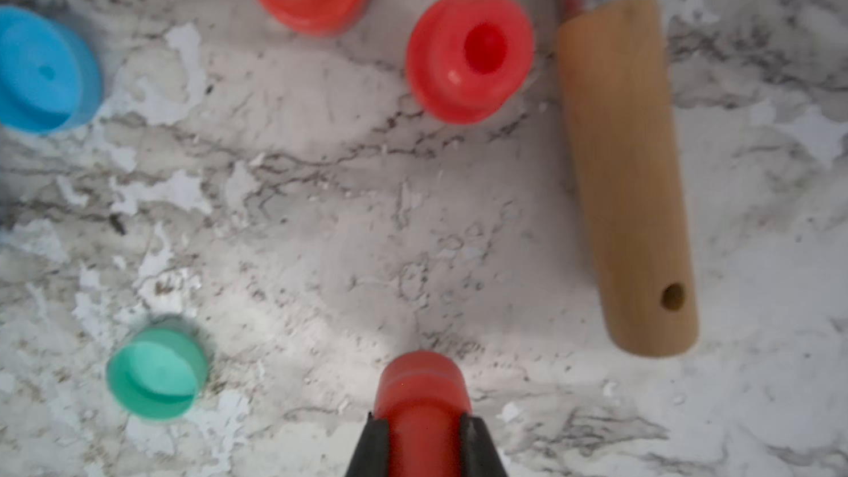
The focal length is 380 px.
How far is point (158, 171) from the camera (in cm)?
10.5
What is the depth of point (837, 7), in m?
0.101
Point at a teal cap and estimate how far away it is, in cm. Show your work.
Position in the image: (158, 369)
Edge pixels: (122, 406), (196, 343)
Size in pixels = √((196 - 122)² + (406 - 343)²) = 97 px
Physical size ≈ 2.9 cm
Depth = focal length · physical size / size in pixels = 380 · 2.9 / 97 = 11.4 cm
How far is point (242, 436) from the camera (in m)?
0.131
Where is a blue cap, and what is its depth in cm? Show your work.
Position in the image: (29, 63)
Edge pixels: (7, 126), (52, 21)
Size in pixels = √((52 - 7)² + (126 - 21)²) = 114 px
Physical size ≈ 2.7 cm
Depth = focal length · physical size / size in pixels = 380 · 2.7 / 114 = 9.0 cm
